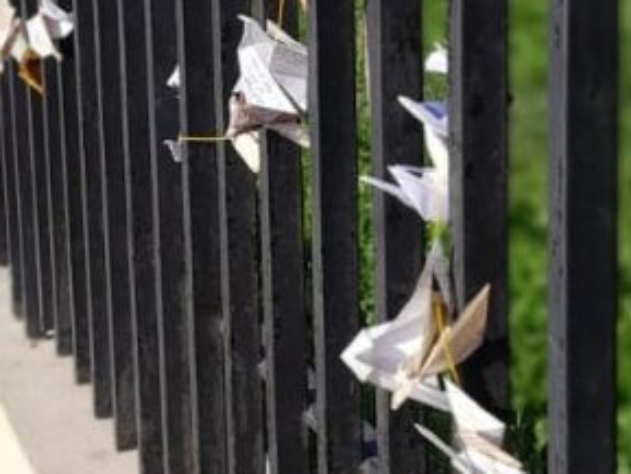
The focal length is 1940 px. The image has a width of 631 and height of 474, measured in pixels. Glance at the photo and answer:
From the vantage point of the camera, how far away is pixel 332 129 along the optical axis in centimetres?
186

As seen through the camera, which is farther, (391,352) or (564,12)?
(391,352)

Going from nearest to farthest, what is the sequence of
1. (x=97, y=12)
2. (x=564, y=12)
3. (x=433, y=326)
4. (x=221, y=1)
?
1. (x=564, y=12)
2. (x=433, y=326)
3. (x=221, y=1)
4. (x=97, y=12)

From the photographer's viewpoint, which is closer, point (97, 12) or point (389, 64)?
point (389, 64)

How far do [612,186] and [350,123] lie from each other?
0.45 meters

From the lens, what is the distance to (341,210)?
73.9 inches

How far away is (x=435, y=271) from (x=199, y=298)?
0.66 m

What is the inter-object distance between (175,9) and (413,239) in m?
0.63

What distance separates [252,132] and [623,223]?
448 centimetres

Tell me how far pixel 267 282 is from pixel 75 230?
849 mm

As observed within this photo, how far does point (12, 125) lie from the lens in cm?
325

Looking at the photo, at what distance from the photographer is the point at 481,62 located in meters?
1.58

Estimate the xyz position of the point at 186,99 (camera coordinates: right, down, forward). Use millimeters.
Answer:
(-145, -155, 2187)

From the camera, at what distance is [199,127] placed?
2198 mm

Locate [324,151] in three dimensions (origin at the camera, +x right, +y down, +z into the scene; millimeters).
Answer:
(8, -81, 1856)

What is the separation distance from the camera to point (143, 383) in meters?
2.56

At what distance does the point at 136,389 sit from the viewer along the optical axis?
101 inches

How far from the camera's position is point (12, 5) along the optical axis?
3078mm

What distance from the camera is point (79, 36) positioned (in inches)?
104

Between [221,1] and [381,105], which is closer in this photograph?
[381,105]

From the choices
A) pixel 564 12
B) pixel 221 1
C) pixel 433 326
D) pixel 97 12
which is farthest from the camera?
pixel 97 12

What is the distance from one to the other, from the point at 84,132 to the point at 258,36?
744 mm

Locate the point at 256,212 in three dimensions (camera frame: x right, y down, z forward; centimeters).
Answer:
(-7, -3, 219)
